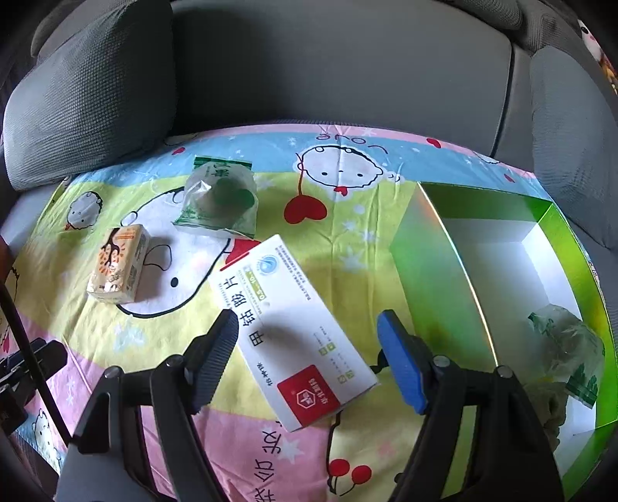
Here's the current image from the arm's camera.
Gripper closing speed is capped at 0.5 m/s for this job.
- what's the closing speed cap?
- 0.5 m/s
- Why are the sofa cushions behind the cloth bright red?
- They aren't, they're grey.
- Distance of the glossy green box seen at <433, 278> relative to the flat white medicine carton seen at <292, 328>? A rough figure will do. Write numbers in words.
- Nine centimetres.
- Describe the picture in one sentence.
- A gripper reaches over a colourful cartoon-print cloth on a grey sofa, with a white carton, a small orange-toned box, a clear and green packet, and an open green box holding another packet.
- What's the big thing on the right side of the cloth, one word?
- Box
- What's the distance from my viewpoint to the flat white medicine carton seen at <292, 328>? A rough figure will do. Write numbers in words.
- Twelve centimetres.
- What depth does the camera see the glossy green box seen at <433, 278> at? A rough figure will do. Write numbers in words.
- Thirteen centimetres.
